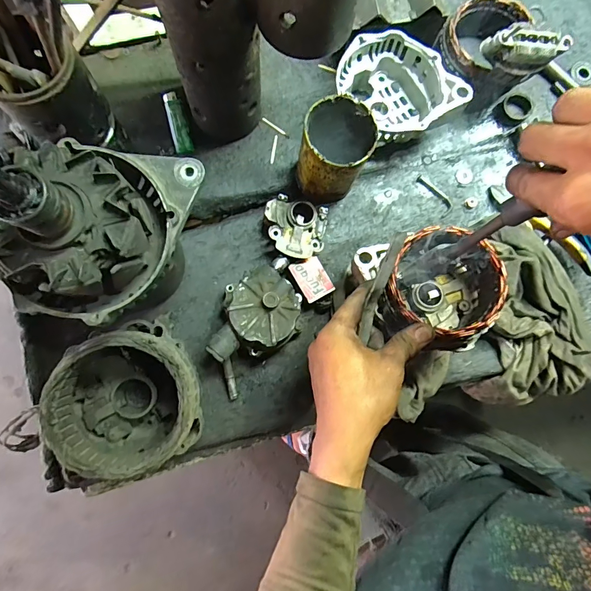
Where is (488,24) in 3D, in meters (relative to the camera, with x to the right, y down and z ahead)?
(0.257, -0.360, 0.504)

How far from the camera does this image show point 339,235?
0.488 metres

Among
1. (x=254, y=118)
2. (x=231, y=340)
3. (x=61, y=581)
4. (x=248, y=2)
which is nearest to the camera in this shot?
(x=248, y=2)

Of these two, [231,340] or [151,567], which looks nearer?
[231,340]

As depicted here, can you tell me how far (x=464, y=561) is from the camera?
0.929ft

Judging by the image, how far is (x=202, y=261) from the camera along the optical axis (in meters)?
0.476

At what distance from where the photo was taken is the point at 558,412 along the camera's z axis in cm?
131.6

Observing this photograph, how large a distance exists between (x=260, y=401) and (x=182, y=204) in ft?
0.831

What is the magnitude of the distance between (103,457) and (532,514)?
384 mm

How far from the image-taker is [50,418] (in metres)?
0.330

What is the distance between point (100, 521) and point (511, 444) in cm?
127.0

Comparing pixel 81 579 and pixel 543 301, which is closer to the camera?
pixel 543 301

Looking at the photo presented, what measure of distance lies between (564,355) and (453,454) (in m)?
0.175

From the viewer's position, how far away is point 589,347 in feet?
1.467

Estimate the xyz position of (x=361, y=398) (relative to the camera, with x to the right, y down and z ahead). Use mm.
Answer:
(52, 81, 300)

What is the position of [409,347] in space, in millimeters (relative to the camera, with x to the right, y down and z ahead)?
(103, 47, 342)

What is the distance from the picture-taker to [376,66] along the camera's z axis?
18.68 inches

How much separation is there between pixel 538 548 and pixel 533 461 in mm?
226

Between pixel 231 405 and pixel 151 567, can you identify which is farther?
pixel 151 567

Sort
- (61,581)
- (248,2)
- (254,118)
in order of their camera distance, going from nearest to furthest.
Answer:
(248,2) < (254,118) < (61,581)

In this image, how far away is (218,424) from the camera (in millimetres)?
447

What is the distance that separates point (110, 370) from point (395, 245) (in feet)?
1.065

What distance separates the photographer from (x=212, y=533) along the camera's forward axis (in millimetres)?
1190
